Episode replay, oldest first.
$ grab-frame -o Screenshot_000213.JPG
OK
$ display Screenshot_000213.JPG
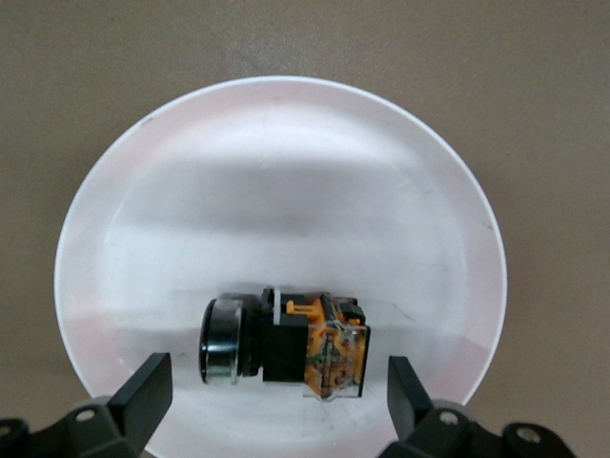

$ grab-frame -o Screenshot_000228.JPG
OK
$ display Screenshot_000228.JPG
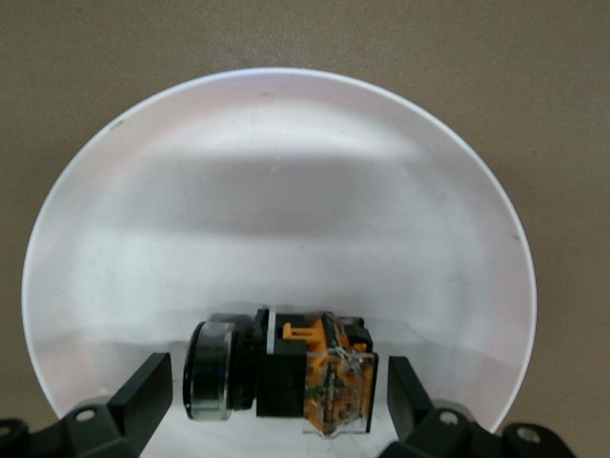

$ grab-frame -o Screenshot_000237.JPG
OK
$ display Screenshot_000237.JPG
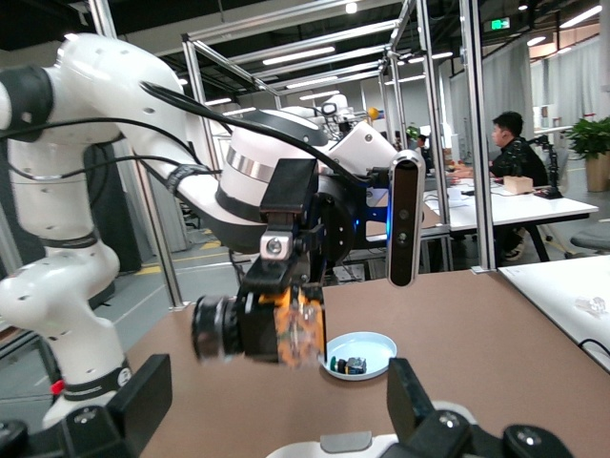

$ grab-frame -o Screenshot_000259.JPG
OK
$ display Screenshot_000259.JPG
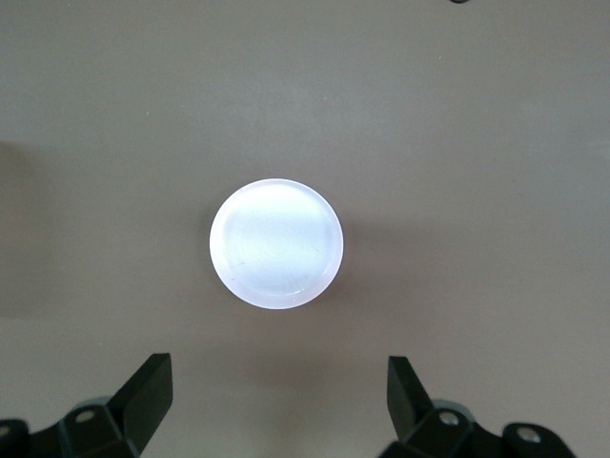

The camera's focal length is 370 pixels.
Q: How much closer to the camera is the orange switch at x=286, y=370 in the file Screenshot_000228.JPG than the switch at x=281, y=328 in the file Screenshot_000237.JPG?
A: 5.3 inches
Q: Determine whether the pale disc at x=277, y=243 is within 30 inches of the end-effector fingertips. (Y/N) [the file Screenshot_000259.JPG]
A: Y
